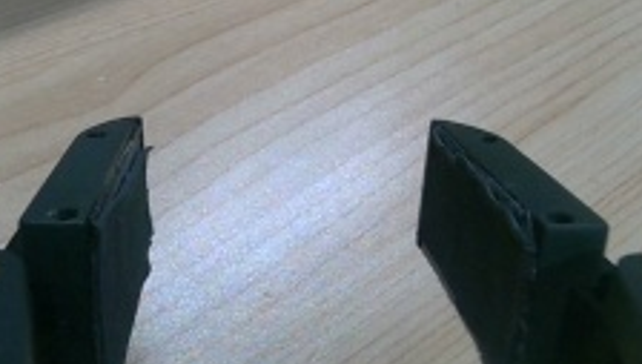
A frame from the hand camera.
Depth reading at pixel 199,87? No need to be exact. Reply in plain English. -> It's 17 centimetres away.
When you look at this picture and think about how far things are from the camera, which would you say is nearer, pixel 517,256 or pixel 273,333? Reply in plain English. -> Pixel 517,256, it seems.
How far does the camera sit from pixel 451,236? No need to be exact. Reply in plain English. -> Roughly 10 centimetres.
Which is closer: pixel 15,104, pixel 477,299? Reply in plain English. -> The closer one is pixel 477,299.
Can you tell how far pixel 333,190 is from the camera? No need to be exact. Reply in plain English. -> I'd say 16 centimetres.
